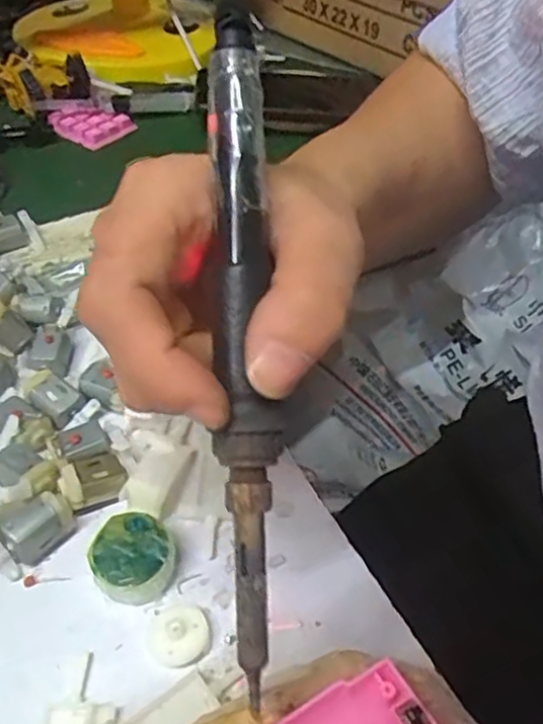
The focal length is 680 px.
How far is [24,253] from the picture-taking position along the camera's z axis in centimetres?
40.2

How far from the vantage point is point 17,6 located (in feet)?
2.293

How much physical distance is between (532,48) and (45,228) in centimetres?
28.3

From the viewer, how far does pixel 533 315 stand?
2.635 ft

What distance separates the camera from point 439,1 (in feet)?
1.780

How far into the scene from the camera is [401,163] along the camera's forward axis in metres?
0.299

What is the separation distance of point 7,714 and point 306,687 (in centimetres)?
11.0

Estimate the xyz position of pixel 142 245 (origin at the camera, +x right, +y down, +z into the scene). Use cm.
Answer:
(-3.3, -3.0, 17.2)

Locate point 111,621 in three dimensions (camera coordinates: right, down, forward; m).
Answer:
(-0.062, 0.101, 0.264)

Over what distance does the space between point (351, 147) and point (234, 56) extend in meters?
0.106

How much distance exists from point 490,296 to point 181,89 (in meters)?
0.406

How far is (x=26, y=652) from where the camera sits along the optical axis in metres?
0.254

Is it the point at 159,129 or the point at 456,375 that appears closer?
the point at 159,129

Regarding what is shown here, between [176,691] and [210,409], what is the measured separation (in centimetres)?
13.0

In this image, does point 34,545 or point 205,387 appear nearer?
point 205,387

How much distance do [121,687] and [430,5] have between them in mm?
536

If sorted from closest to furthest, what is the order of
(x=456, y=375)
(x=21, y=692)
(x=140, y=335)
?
(x=140, y=335)
(x=21, y=692)
(x=456, y=375)

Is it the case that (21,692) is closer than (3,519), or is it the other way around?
(21,692)

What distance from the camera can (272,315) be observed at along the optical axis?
0.569 feet

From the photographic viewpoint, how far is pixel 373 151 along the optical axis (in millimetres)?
287

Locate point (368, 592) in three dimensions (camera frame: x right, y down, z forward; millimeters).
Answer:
(39, 93, 277)

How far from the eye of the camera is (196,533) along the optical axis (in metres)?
0.292

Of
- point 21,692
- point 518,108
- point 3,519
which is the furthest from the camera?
point 518,108
